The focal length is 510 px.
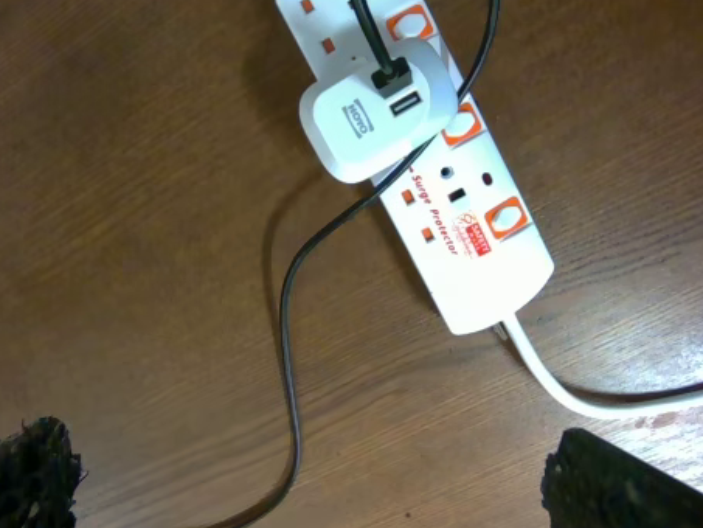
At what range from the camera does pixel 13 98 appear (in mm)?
287

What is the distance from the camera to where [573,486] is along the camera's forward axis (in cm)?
9.0

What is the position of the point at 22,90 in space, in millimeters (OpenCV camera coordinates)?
(-197, -104, 286)

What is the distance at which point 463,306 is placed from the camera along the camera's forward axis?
27.4 centimetres

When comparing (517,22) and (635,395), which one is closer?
(517,22)

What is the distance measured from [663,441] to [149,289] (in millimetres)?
323

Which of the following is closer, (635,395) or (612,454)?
(612,454)

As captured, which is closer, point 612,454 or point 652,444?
point 612,454

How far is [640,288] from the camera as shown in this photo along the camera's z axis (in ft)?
0.97

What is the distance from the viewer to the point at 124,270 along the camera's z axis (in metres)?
0.30

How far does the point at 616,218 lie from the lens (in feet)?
0.95

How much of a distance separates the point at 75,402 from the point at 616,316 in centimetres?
34.1

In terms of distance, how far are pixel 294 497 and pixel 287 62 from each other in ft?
0.88

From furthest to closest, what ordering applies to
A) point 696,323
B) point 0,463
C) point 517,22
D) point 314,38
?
1. point 696,323
2. point 517,22
3. point 314,38
4. point 0,463

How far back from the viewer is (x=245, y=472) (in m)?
0.32

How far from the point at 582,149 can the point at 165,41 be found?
24.1 cm

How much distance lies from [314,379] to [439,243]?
0.381 feet

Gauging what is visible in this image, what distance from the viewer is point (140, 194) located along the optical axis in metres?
0.29

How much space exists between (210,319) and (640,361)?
0.26 m

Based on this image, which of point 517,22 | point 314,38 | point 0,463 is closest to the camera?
point 0,463

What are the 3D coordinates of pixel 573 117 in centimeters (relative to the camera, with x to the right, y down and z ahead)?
(12.0, -8.0, 28.1)

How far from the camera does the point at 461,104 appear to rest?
0.26 metres

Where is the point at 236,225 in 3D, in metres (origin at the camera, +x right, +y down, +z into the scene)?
(-0.069, -0.023, 0.297)
